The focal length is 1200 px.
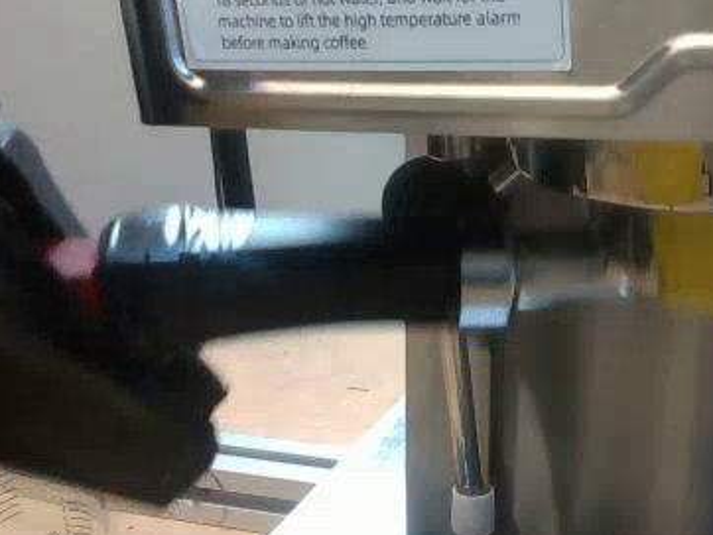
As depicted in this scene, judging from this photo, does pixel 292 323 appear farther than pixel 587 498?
No

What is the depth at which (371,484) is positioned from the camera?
0.439m

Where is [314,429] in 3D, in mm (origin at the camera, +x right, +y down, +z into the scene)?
(-21, 82, 606)

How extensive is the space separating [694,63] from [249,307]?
10.7 centimetres

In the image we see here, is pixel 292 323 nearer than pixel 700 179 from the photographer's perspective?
No

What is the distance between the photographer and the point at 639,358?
326 mm

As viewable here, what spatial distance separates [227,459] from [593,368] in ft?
0.802

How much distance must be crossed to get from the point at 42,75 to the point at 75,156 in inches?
3.54

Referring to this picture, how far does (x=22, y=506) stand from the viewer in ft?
1.353

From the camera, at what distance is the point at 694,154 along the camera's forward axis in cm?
20.7

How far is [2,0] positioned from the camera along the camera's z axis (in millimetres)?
1319

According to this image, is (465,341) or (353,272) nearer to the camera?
(353,272)

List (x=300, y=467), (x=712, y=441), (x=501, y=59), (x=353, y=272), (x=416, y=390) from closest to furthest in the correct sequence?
1. (x=501, y=59)
2. (x=353, y=272)
3. (x=712, y=441)
4. (x=416, y=390)
5. (x=300, y=467)

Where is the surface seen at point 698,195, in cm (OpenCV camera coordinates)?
(6.1, -1.3, 21.1)

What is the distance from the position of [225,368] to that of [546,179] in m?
0.482

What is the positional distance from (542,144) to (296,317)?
0.210ft

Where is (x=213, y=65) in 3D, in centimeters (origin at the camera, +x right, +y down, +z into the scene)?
(-2.5, -3.6, 22.4)

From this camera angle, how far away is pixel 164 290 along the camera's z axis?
0.247 m

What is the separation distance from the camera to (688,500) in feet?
1.090

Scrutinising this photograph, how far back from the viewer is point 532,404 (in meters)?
0.345

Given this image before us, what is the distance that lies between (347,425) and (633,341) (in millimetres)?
299

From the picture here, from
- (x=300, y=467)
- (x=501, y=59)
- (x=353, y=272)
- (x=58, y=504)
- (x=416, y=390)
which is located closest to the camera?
(x=501, y=59)

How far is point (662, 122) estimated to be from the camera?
19.2 cm
